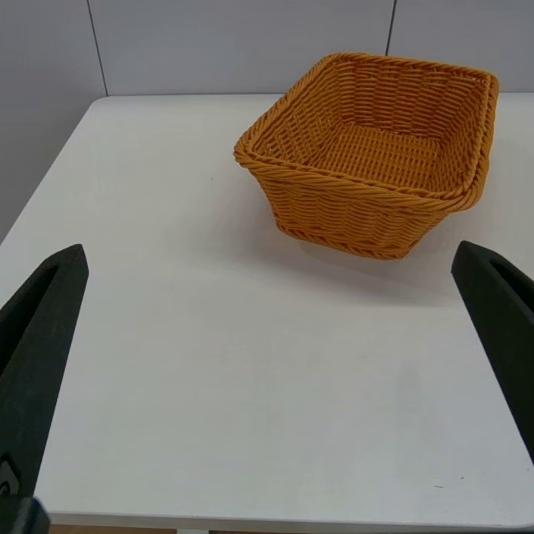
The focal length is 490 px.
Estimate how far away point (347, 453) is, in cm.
30.6
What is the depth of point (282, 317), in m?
0.387
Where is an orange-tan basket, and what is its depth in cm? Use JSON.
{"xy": [363, 152], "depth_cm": 55.3}
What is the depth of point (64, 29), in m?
0.608
